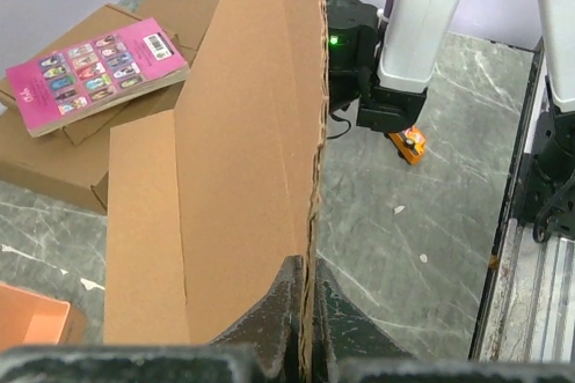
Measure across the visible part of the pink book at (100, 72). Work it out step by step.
Real size ≈ 19.7 cm
Edge pixels: (17, 104), (173, 45)
Size in pixels = √((173 - 17)² + (104 - 45)²) = 167 px
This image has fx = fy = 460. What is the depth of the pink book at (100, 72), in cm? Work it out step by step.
Depth = focal length × real size / size in pixels = 460 × 19.7 / 167 = 54.3 cm
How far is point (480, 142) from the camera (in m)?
0.625
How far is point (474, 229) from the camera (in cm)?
55.1
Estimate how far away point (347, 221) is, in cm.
55.8
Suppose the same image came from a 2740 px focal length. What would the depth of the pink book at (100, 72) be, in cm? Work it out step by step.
Depth = focal length × real size / size in pixels = 2740 × 19.7 / 167 = 323.2 cm
